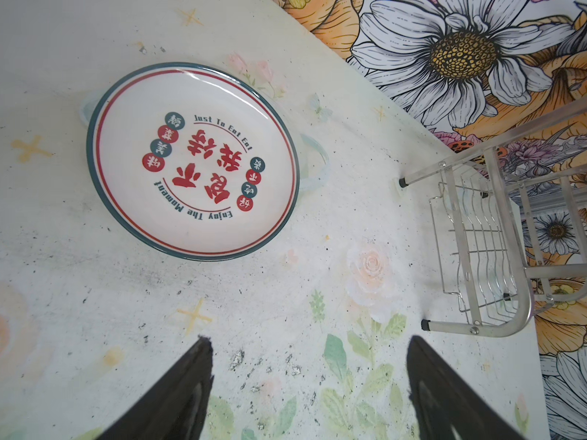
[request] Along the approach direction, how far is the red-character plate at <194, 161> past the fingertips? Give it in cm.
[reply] ~19.9 cm
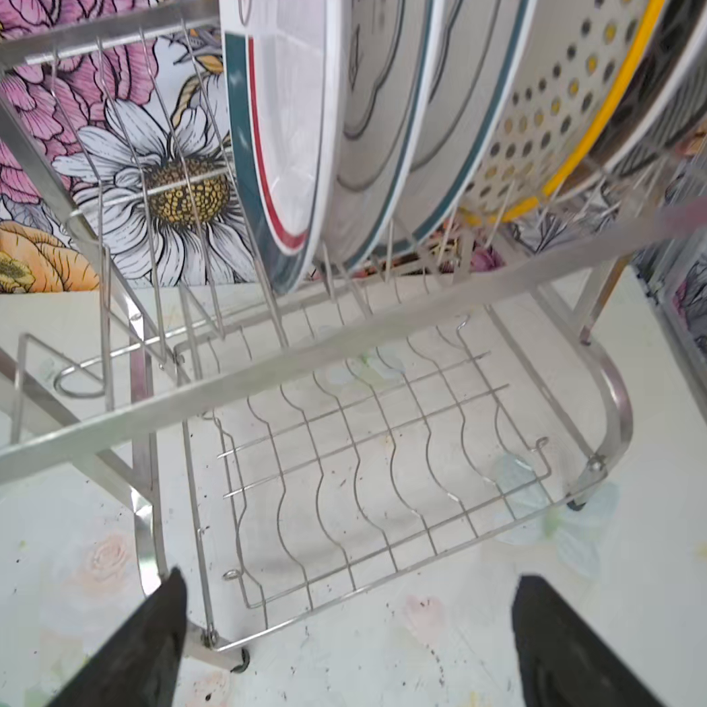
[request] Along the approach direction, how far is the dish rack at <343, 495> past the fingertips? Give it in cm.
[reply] ~25.8 cm
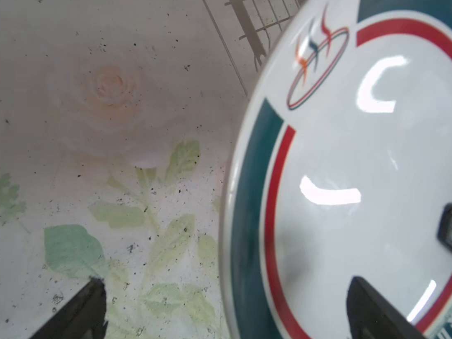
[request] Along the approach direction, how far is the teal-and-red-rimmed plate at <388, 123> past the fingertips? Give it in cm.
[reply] ~4.7 cm
